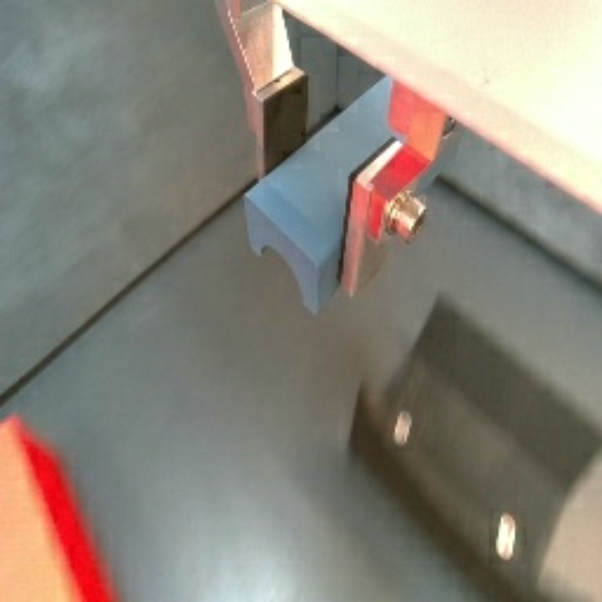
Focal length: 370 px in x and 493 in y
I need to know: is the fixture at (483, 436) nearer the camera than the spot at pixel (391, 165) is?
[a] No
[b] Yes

a

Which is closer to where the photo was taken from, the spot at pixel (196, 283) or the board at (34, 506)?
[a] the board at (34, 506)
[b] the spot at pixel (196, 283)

a

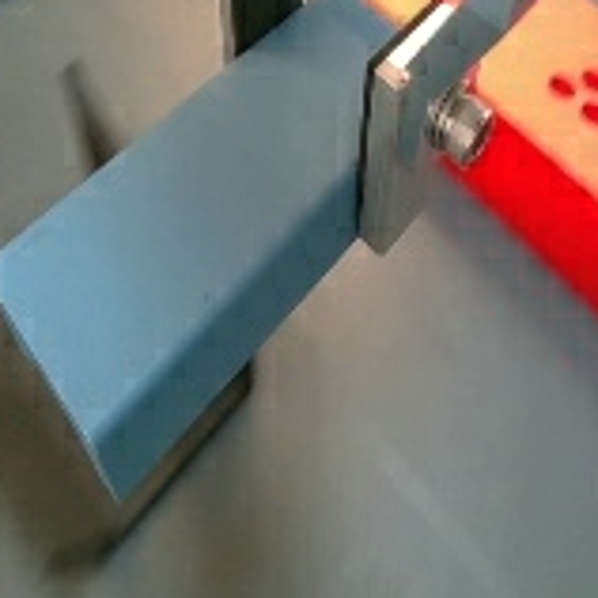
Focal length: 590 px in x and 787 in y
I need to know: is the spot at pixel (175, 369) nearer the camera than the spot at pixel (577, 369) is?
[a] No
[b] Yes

b

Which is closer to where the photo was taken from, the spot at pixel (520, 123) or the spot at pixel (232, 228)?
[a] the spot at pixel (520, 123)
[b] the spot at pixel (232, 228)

b

